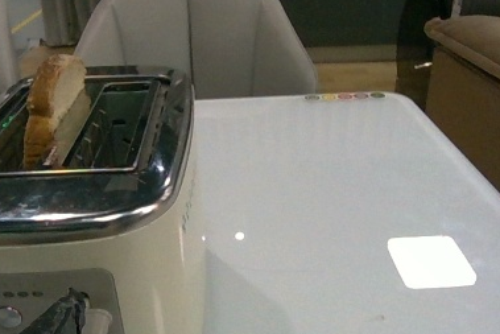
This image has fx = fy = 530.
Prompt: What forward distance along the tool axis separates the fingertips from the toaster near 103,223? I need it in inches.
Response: Something like 5.4 inches.

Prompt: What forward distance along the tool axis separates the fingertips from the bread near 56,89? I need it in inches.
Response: Something like 9.7 inches.

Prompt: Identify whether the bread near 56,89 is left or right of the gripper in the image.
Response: The answer is left.

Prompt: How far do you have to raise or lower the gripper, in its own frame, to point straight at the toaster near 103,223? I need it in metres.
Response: Shift 0.078 metres down.

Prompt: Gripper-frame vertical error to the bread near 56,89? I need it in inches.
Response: The gripper should go 1.9 inches down.

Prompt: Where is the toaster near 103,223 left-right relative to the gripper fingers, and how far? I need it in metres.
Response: 0.073 metres left, approximately.

